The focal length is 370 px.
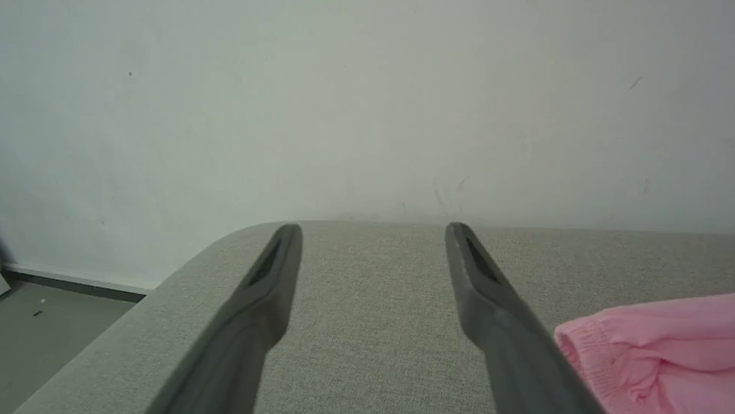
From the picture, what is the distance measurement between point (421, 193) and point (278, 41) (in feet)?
0.973

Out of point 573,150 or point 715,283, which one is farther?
point 573,150

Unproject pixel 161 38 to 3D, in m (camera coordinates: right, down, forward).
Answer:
(-0.315, -0.257, 0.549)

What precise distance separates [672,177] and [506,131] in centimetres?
20.6

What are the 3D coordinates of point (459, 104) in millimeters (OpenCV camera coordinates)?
(117, -131, 458)

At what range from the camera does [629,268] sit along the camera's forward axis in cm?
28.4

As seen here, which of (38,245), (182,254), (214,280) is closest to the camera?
(214,280)

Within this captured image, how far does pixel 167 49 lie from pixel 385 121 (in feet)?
1.181

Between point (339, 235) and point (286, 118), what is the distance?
0.752 ft

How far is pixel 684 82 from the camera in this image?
1.179ft

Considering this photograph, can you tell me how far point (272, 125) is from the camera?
572 millimetres

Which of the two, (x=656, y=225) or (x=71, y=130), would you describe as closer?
(x=656, y=225)

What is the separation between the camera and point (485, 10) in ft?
1.276

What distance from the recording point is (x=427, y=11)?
0.410m

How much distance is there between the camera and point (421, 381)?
0.763 feet

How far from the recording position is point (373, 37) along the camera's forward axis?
1.466ft

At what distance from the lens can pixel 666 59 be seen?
1.162 feet

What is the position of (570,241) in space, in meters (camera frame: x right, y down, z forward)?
(0.189, 0.032, 0.333)

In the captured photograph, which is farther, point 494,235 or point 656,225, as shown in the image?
point 656,225

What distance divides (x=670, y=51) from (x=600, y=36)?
73 mm

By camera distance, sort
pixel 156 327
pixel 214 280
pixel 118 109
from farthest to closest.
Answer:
pixel 118 109 > pixel 214 280 > pixel 156 327

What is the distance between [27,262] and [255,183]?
0.996m

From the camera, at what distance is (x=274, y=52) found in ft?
1.651
